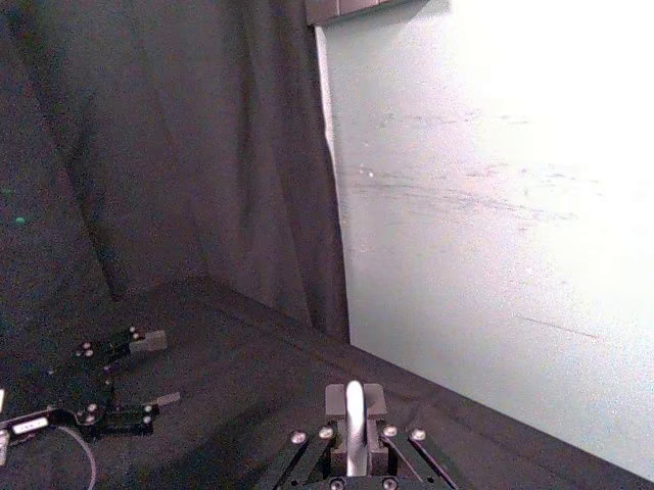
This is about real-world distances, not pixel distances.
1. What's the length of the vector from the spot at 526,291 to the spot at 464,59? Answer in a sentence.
A string stretched from the spot at 526,291 to the spot at 464,59 would measure 15.6 inches.
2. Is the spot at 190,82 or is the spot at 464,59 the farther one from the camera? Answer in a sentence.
Of the spot at 190,82 and the spot at 464,59, the one with the larger depth is the spot at 190,82.
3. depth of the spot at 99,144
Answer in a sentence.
Relative to the camera, the spot at 99,144 sits at a depth of 27.7 inches.
